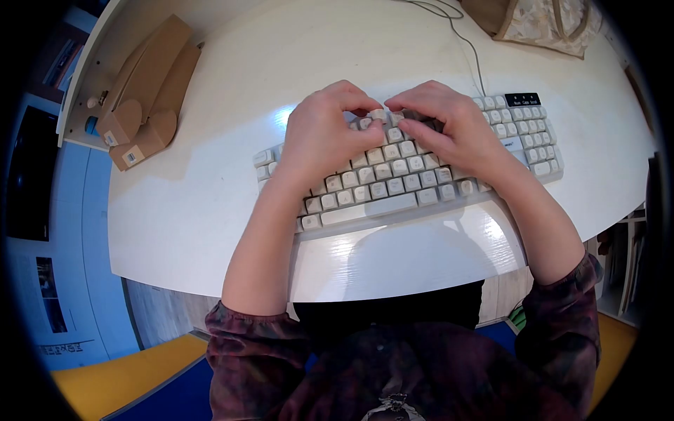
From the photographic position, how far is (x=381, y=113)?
221 mm

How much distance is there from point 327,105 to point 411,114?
0.362ft

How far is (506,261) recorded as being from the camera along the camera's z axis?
19.8cm

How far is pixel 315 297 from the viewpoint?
259mm

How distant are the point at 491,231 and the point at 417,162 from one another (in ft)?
0.414

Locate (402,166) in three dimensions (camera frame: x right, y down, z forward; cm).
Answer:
(7.5, -4.3, 22.2)

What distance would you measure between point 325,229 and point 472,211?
0.176 m

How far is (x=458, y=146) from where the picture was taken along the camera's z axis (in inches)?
6.54

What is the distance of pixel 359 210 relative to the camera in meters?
0.230

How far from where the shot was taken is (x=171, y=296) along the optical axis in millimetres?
1356

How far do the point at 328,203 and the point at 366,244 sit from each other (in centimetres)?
6.6

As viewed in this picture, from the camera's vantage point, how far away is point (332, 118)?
180mm

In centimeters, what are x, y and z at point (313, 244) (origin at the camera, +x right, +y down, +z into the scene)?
(-2.4, 4.7, 26.5)

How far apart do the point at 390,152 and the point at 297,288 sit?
0.203 metres

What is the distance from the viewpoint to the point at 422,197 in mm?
214

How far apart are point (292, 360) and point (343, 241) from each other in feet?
0.538

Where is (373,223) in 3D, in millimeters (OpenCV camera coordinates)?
(46, 19, 238)

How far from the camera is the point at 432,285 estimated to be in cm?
22.3
